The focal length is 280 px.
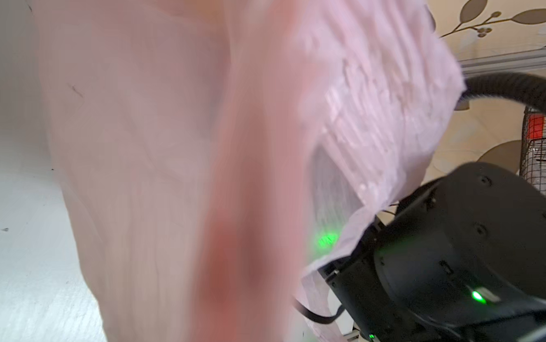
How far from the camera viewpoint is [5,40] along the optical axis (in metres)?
0.164

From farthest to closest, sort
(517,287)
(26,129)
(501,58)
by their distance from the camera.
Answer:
(501,58) > (26,129) > (517,287)

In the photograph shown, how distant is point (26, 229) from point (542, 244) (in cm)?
27.3

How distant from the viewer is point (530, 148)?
1.964ft

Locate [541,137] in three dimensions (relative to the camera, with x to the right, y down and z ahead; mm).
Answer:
(553, -64, 590)

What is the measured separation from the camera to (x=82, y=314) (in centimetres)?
20.5

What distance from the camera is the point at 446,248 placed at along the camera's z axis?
9.9cm

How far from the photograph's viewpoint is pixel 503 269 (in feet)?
0.306

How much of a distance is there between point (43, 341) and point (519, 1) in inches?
35.85

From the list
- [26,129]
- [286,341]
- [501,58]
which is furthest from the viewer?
[501,58]

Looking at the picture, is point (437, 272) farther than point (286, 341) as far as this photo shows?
No

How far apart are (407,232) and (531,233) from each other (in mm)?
42

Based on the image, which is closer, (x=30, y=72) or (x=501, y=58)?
(x=30, y=72)

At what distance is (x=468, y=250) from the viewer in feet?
0.310

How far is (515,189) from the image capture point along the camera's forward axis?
0.114 m

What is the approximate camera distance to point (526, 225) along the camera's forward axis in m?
0.106

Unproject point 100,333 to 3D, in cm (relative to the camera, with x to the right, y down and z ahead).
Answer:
(-14.2, 12.5, 21.6)

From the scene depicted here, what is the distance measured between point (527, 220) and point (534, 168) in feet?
2.173

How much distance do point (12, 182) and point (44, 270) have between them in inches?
2.41

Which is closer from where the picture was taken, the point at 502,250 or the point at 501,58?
the point at 502,250

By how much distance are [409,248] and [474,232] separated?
0.073 feet

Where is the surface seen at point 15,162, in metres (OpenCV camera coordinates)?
(-0.166, -0.005, 0.170)

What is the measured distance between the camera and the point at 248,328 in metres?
0.083
